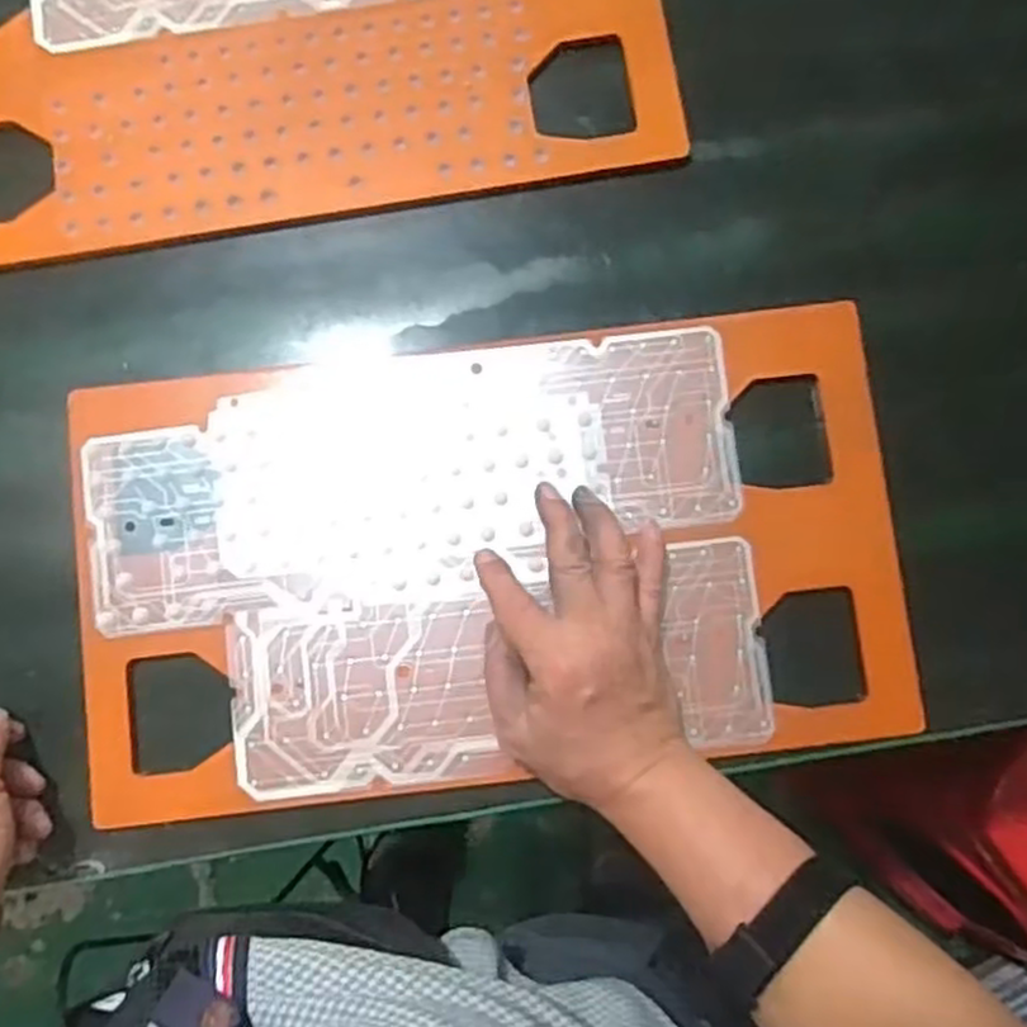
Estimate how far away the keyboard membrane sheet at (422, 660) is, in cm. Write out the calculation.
Endpoints: (233, 711), (760, 639)
Actual span ≈ 28.3 cm
Apparent span = √((760 - 233)² + (711 - 639)²) = 532 px
Focal length ≈ 920 px
Distance = focal length · actual span / apparent span = 920 · 28.3 / 532 = 48.9 cm
